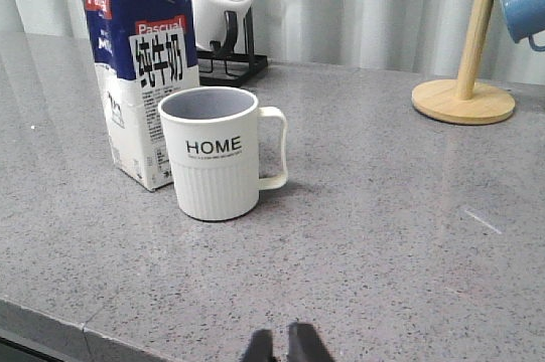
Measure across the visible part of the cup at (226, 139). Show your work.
Physical size ≈ 10.9 cm
Endpoints: (216, 86), (242, 213)
Size in the image = √((242 − 216)² + (213 − 86)²) = 130 px
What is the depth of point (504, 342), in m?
0.296
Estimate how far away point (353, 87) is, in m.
0.696
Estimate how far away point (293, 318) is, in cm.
31.9
